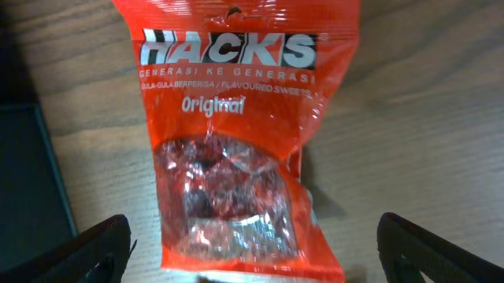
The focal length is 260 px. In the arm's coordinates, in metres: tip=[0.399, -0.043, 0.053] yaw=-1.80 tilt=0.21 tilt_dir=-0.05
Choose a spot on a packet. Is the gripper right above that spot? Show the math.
Packet: at (235, 89)
Going straight down, the gripper lands at: (251, 204)
Error right in the image ≈ -0.008 m
Error up in the image ≈ 0.053 m
Image right, in the arm's axes = (cos(yaw), sin(yaw)) = (cos(-1.80), sin(-1.80)) = (-0.227, -0.974)
Image up, in the arm's axes = (-sin(yaw), cos(yaw)) = (0.974, -0.227)
Move = error right × image right + error up × image up = -0.008 × (-0.227, -0.974) + 0.053 × (0.974, -0.227) = (0.053, -0.004) m
New position = tip + move = (0.399, -0.043) + (0.053, -0.004) = (0.452, -0.047) m
Distance to move = √(0.053² + (-0.004)²) = 0.053 m
Lined up (within 0.02 m)? 0.053 ≥ 0.02, so no
